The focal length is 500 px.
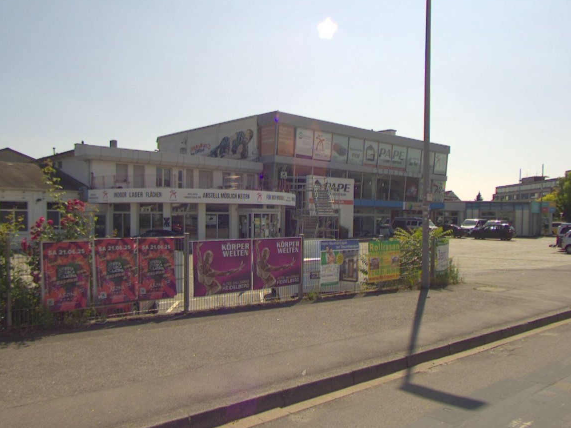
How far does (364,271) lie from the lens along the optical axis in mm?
10482

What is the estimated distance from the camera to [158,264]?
698cm

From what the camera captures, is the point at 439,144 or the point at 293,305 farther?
the point at 439,144

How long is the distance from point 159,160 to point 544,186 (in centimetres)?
5481

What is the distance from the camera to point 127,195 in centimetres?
3035

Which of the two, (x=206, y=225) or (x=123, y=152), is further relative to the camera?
(x=123, y=152)

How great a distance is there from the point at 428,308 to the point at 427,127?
4.63 m

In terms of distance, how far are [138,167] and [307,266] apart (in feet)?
91.9

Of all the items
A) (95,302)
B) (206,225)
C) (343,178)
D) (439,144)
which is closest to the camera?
(95,302)

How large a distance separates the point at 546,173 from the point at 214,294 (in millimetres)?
71945

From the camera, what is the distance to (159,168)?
124 feet

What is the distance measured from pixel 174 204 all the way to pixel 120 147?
6.47 metres

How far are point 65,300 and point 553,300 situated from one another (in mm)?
9609

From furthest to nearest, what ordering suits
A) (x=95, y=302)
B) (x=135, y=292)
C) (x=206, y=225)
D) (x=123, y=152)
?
(x=123, y=152), (x=206, y=225), (x=135, y=292), (x=95, y=302)

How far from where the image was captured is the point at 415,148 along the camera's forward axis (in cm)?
5867

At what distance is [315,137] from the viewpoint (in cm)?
4649

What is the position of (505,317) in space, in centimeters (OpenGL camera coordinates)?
(360, -166, -849)

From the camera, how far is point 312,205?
44.5 meters

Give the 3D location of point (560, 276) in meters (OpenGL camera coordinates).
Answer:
(8.67, -1.94, -16.57)

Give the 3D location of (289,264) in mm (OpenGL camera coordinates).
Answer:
(65, -866, -8862)

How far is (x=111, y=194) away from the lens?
3075 centimetres

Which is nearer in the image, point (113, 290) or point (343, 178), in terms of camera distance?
point (113, 290)

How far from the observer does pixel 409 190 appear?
2297 inches
